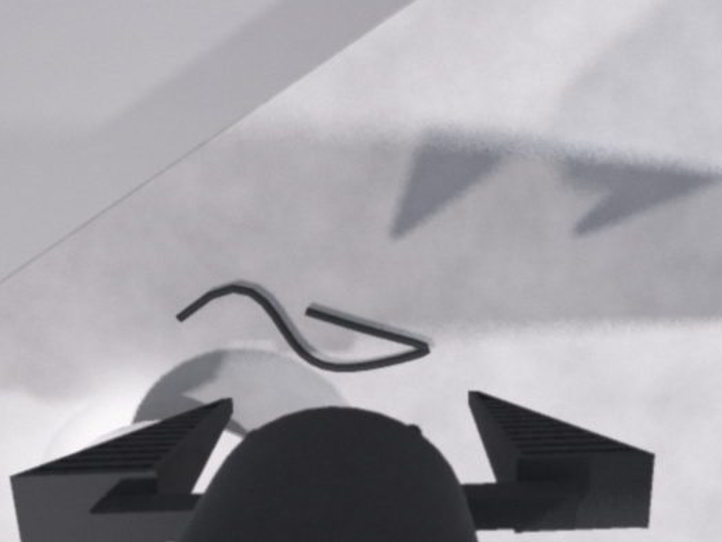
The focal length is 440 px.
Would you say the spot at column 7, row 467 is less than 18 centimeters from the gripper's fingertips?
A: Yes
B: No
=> B: No
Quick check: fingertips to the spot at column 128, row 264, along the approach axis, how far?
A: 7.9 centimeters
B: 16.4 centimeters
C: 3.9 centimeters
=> A: 7.9 centimeters
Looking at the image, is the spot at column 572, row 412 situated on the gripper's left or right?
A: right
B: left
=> A: right
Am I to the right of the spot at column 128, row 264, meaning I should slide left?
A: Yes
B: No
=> A: Yes
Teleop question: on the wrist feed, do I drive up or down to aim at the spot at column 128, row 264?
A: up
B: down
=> A: up
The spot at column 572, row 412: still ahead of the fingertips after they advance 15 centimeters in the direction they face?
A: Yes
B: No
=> B: No
